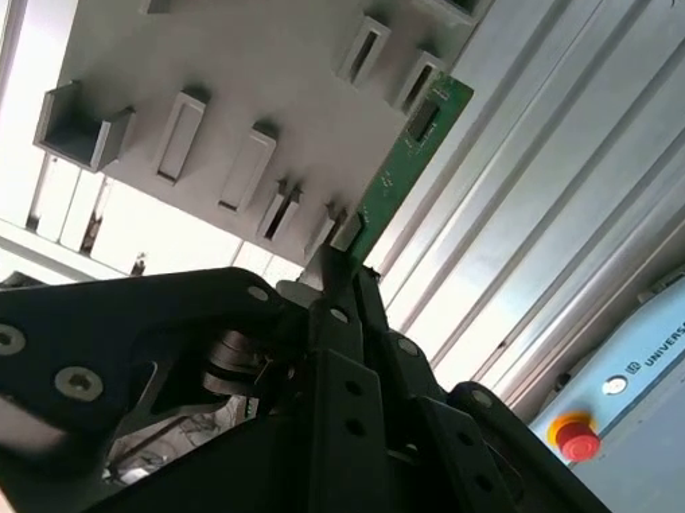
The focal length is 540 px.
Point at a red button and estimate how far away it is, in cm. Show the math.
Location: (579, 443)
Edges: (563, 425), (591, 458)
Size in pixels = √((591 - 563)² + (458 - 425)²) = 43 px
Physical size ≈ 3.1 cm
Depth = focal length · physical size / size in pixels = 540 · 3.1 / 43 = 38.9 cm
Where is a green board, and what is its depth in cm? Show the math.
Location: (447, 97)
Edges: (349, 252), (456, 81)
Size in pixels = √((456 - 349)² + (252 - 81)²) = 202 px
Physical size ≈ 5.8 cm
Depth = focal length · physical size / size in pixels = 540 · 5.8 / 202 = 15.5 cm
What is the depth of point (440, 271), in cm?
38.9
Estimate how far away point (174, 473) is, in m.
0.071
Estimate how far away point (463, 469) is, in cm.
8.6
